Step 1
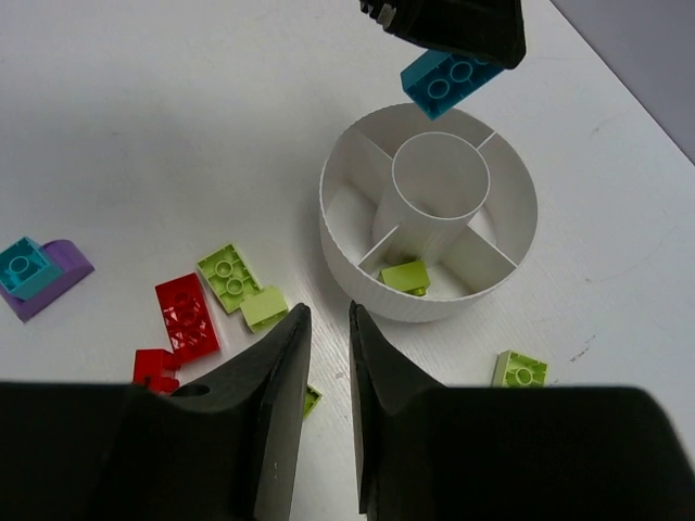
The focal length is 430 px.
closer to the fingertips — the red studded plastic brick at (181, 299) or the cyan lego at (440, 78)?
cyan lego

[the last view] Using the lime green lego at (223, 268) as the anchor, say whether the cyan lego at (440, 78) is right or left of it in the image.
right

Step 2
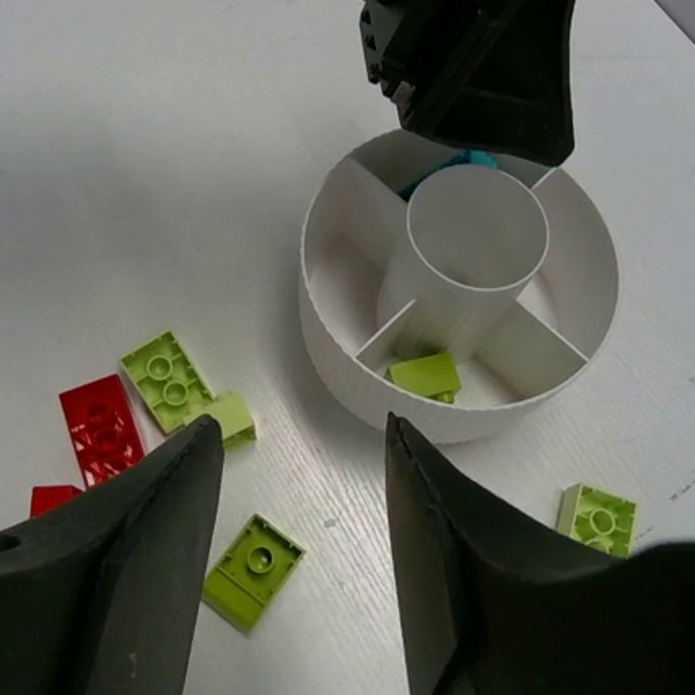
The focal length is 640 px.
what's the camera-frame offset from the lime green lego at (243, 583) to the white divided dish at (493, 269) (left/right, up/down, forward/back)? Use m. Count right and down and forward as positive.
[0.125, -0.154, 0.015]

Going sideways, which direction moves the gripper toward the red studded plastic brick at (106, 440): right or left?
left

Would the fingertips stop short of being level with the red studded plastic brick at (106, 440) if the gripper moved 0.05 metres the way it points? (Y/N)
Y

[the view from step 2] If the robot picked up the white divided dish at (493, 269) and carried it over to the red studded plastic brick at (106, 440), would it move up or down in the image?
down

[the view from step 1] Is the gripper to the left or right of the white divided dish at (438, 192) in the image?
left

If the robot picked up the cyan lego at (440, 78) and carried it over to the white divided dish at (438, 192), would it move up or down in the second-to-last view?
down

